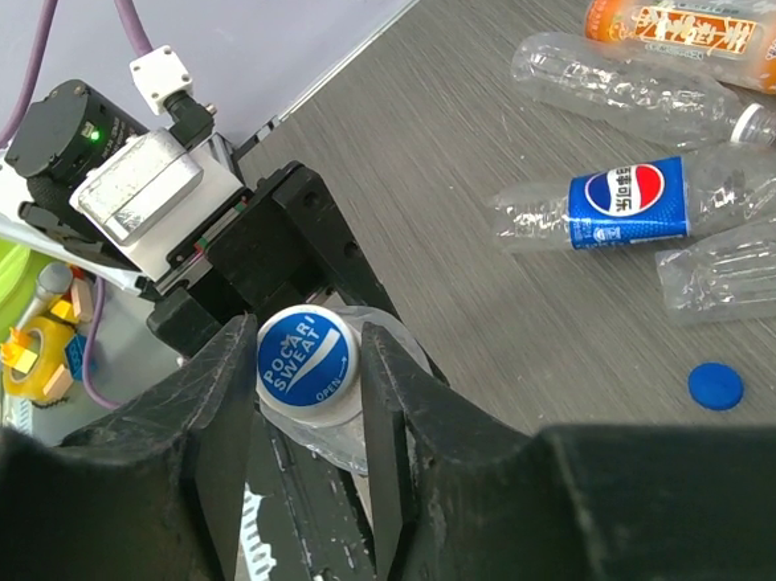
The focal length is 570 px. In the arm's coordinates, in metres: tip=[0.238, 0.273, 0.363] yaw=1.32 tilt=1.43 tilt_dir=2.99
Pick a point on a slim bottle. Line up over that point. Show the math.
Slim bottle: pixel (774, 44)
Going straight down, the gripper lands at: (307, 329)
Gap right in the image ≈ 0.190 m
Gap up in the image ≈ 0.265 m
Image right, in the arm's axes = (cos(yaw), sin(yaw)) = (cos(1.32), sin(1.32)) = (0.248, 0.969)
Image up, in the arm's axes = (-sin(yaw), cos(yaw)) = (-0.969, 0.248)
Move = gap right × image right + gap up × image up = 0.190 × (0.248, 0.969) + 0.265 × (-0.969, 0.248) = (-0.210, 0.250) m
New position = tip + move = (0.238, 0.273) + (-0.210, 0.250) = (0.028, 0.523) m
Length of the move = √((-0.210)² + 0.250²) = 0.326 m
Lined up before moving (within 0.02 m)? 0.326 ≥ 0.02, so no
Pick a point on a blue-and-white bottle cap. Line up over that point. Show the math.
Blue-and-white bottle cap: pixel (306, 339)
Going straight down, the gripper lands at: (307, 329)
Gap right in the image ≈ 0.003 m
Gap up in the image ≈ -0.005 m
Image right, in the arm's axes = (cos(yaw), sin(yaw)) = (cos(1.32), sin(1.32)) = (0.248, 0.969)
Image up, in the arm's axes = (-sin(yaw), cos(yaw)) = (-0.969, 0.248)
Move = gap right × image right + gap up × image up = 0.003 × (0.248, 0.969) + (-0.005) × (-0.969, 0.248) = (0.006, 0.002) m
New position = tip + move = (0.238, 0.273) + (0.006, 0.002) = (0.244, 0.275) m
Length of the move = √(0.006² + 0.002²) = 0.006 m
Lined up before moving (within 0.02 m)? 0.006 < 0.02, so yes
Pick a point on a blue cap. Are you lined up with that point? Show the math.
Blue cap: pixel (715, 385)
Going straight down, the gripper lands at: (307, 329)
Gap right in the image ≈ 0.093 m
Gap up in the image ≈ 0.057 m (measured in the arm's xy plane; from this camera angle, the point appears below the landing spot)
Image right, in the arm's axes = (cos(yaw), sin(yaw)) = (cos(1.32), sin(1.32)) = (0.248, 0.969)
Image up, in the arm's axes = (-sin(yaw), cos(yaw)) = (-0.969, 0.248)
Move = gap right × image right + gap up × image up = 0.093 × (0.248, 0.969) + 0.057 × (-0.969, 0.248) = (-0.032, 0.104) m
New position = tip + move = (0.238, 0.273) + (-0.032, 0.104) = (0.206, 0.377) m
Length of the move = √((-0.032)² + 0.104²) = 0.109 m
Lined up (within 0.02 m)? 0.109 ≥ 0.02, so no
